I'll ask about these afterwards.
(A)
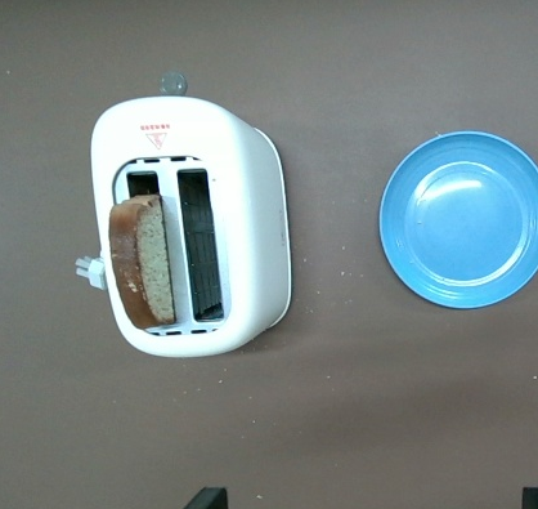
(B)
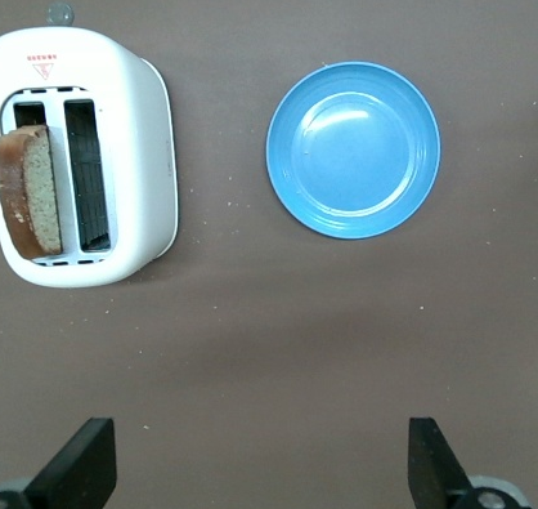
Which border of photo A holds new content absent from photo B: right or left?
left
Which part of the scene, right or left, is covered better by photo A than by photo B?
left
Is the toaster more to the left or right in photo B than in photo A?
left
